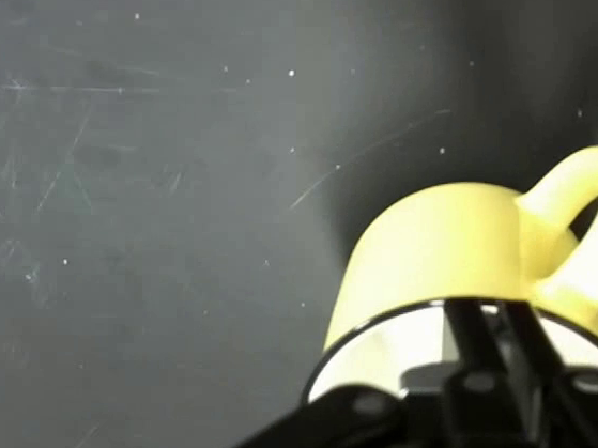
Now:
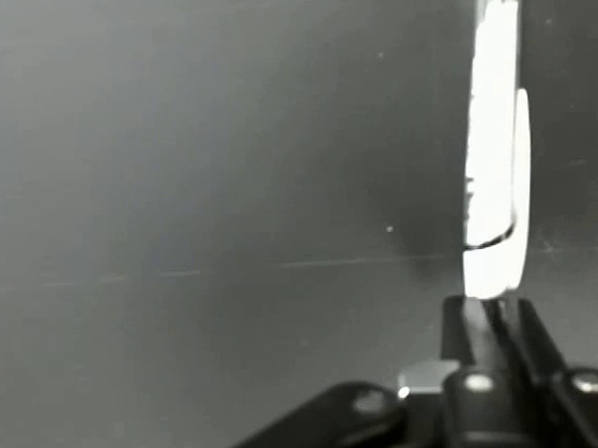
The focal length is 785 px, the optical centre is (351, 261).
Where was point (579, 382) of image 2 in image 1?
on the gripper
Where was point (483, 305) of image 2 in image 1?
moved
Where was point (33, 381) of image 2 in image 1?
out of view
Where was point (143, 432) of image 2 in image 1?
out of view
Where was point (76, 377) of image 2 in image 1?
out of view
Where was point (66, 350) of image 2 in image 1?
out of view
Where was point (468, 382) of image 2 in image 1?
on the gripper
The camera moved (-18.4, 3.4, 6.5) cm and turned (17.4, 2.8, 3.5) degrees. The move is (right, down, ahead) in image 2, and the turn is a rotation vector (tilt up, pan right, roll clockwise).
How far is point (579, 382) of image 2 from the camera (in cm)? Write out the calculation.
In image 1: it moves with the camera, so can't triangulate
Depth by eye ~ 12.9 cm
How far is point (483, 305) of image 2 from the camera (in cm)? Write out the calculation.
In image 1: it moved, so can't triangulate
Depth by eye ~ 16.5 cm
